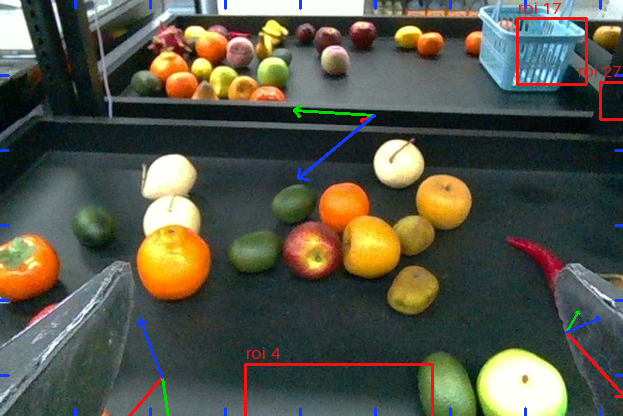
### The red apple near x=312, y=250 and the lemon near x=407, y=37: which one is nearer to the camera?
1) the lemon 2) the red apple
2)

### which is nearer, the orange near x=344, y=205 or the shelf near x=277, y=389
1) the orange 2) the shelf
2)

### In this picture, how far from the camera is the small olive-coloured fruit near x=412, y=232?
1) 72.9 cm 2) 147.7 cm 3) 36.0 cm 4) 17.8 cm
1)

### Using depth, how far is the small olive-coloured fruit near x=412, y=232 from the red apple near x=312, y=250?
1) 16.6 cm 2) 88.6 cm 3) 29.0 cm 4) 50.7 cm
1)

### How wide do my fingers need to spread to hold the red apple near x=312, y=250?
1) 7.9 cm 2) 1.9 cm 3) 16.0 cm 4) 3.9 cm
1)

